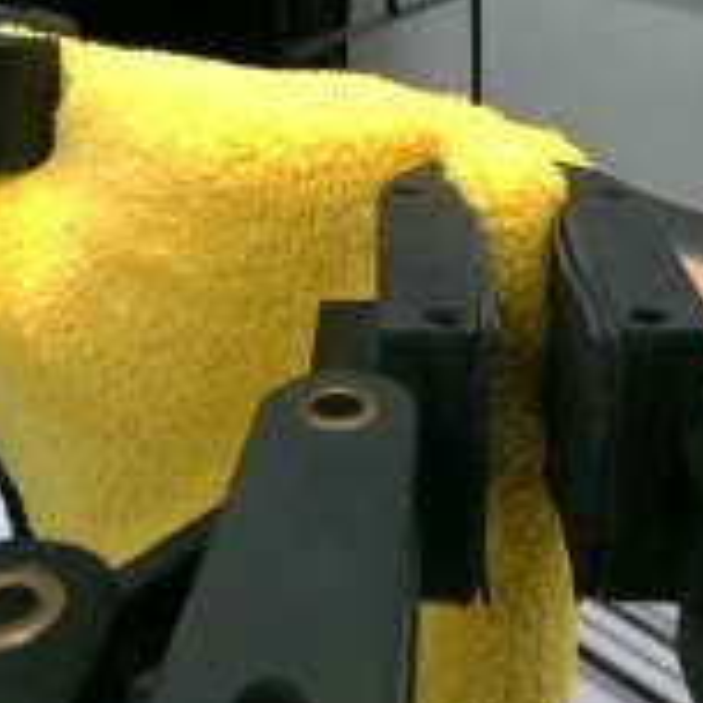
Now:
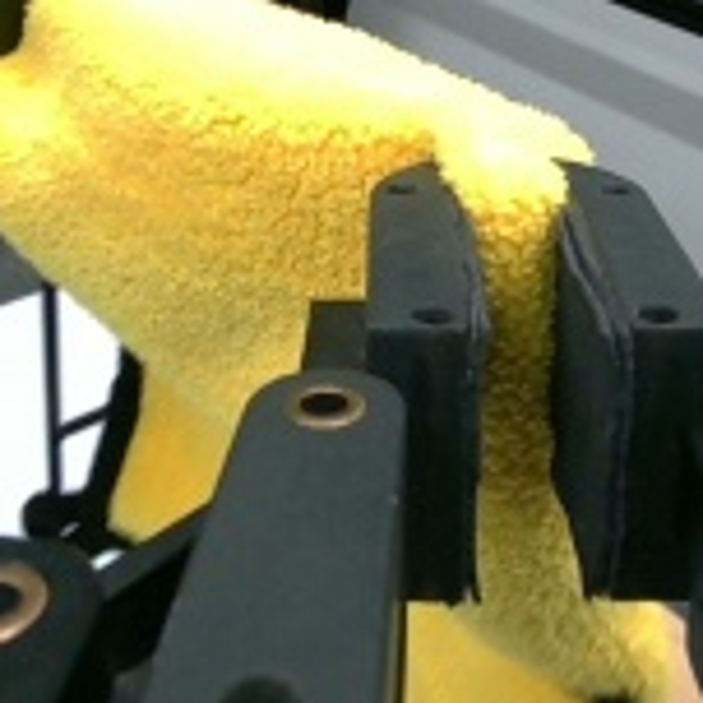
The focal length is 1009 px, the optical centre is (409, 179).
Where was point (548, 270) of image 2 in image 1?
moved
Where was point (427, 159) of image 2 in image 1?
moved
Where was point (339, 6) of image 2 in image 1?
out of view
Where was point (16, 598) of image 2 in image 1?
on the gripper
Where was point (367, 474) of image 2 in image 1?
on the gripper
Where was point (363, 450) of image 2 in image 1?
on the gripper
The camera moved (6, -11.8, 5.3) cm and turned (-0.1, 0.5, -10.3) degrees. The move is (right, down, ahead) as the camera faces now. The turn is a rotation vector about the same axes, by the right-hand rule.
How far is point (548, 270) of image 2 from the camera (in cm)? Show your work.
In image 1: it moved, so can't triangulate
Estimated depth ≈ 10.2 cm
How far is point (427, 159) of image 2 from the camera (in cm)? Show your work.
In image 1: it moved, so can't triangulate
Estimated depth ≈ 12.4 cm
